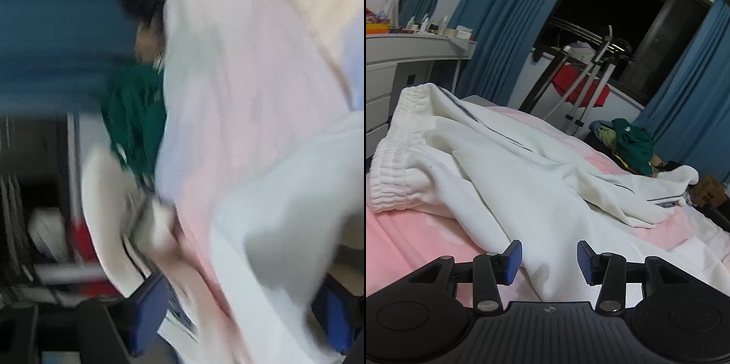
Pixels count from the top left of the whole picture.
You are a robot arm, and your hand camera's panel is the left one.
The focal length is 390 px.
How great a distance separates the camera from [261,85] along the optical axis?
1.012 feet

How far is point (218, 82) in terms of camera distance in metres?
0.39

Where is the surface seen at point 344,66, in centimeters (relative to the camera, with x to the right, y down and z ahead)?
(9.2, -6.8, 20.8)

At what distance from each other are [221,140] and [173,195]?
153mm

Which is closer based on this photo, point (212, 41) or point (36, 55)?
point (212, 41)

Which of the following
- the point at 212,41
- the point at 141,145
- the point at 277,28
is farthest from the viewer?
the point at 141,145

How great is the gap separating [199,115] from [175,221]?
0.15m

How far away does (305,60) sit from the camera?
249 millimetres

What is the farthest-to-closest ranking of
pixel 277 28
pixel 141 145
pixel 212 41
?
pixel 141 145
pixel 212 41
pixel 277 28

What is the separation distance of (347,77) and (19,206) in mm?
2067

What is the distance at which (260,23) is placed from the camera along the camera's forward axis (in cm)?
30.7

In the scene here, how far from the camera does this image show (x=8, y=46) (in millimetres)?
1526

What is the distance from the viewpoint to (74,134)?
69.96 inches

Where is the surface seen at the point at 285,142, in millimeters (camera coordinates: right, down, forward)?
(74, -29, 274)

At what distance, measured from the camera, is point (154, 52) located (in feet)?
4.68

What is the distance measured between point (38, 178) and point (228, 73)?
68.03 inches

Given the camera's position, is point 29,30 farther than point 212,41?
Yes

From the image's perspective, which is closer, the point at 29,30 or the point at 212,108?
the point at 212,108

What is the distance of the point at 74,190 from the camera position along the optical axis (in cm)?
182.9

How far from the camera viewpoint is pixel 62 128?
5.821ft

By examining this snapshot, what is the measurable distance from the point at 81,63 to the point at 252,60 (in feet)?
4.74

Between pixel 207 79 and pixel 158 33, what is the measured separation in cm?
104.0

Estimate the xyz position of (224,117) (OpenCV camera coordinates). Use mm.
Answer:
(40, -63, 380)
